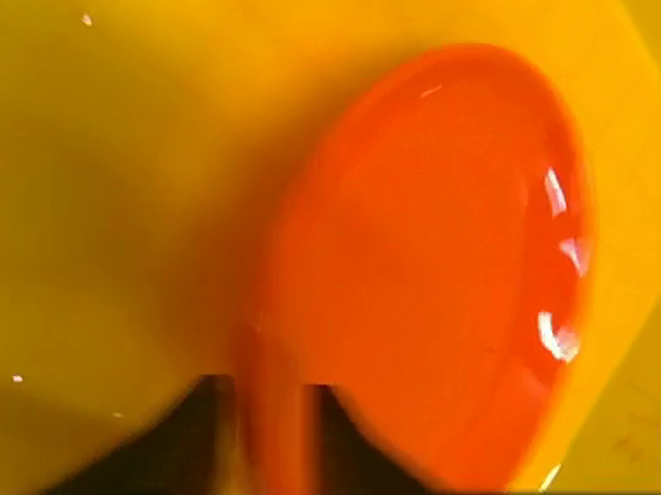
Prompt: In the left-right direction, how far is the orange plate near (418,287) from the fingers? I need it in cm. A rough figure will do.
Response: 4 centimeters right.

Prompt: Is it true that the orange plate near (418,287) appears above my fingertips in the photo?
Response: Yes.

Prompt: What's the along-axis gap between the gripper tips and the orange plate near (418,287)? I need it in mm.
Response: Close to 49 millimeters.

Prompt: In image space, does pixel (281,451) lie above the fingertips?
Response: No.

